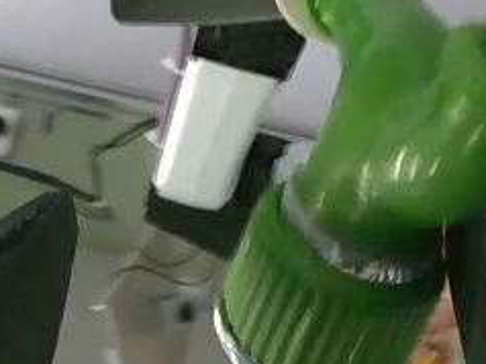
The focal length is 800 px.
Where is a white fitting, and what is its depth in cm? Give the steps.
Pixel: (221, 103)
Edge pixels: (170, 123), (247, 147)
Span in pixels = sqrt((247 - 170)**2 + (147 - 123)**2) = 81 px
Real span ~ 5.3 cm
Distance = focal length * real span / span in pixels = 800 * 5.3 / 81 = 52.3 cm
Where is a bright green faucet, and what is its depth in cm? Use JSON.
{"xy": [448, 115], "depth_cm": 11.1}
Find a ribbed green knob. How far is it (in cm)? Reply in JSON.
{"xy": [333, 334], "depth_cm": 12.7}
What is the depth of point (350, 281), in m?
0.127
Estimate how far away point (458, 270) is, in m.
0.140
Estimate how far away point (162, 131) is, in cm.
55.2
